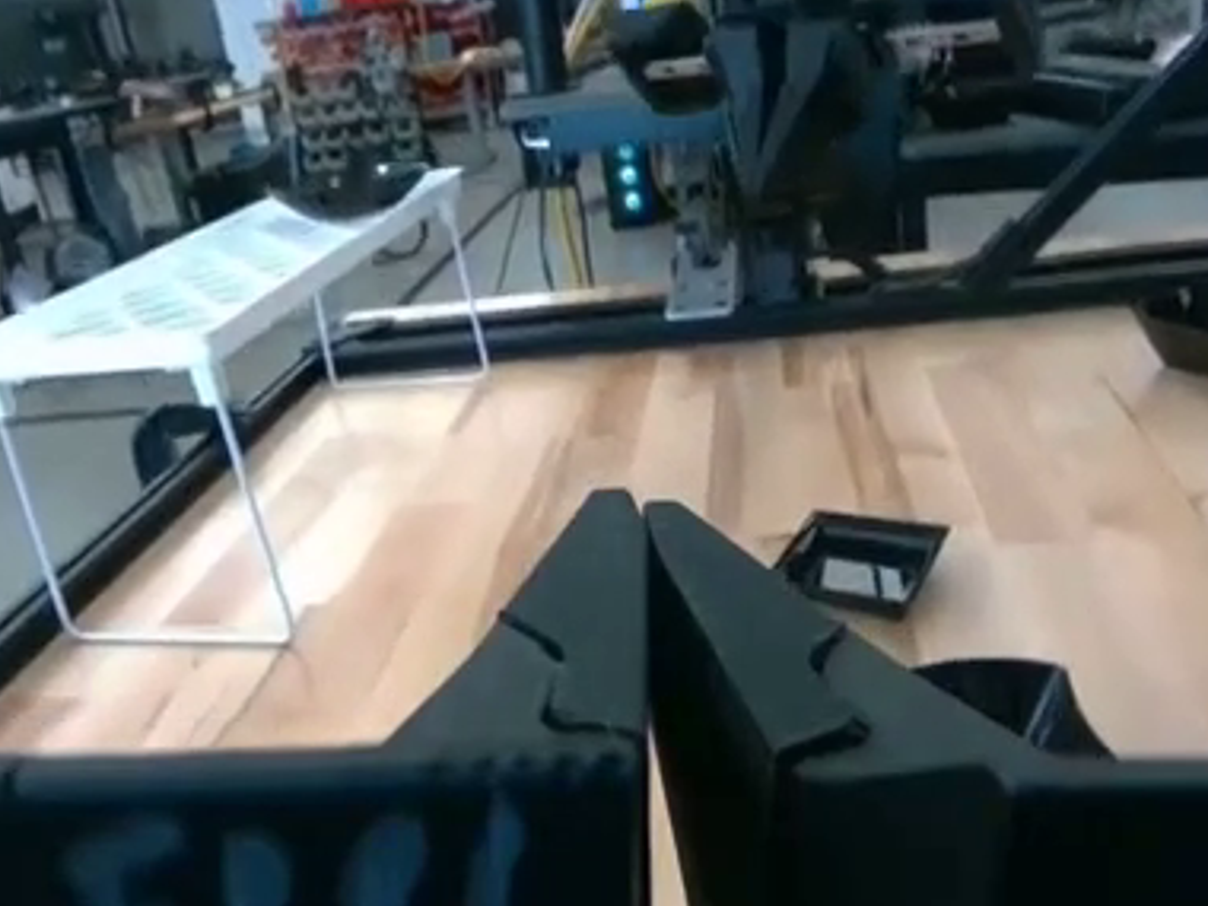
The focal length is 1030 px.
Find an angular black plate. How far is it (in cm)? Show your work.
Location: (856, 557)
Endpoints: (794, 544), (927, 574)
Size in pixels = sqrt((927 - 794)^2 + (574 - 544)^2) = 136 px
Physical size ≈ 5.4 cm
Depth = focal length * physical size / size in pixels = 1030 * 5.4 / 136 = 40.9 cm
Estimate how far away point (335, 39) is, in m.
3.58
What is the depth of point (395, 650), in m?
0.43
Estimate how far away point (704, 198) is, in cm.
74.5
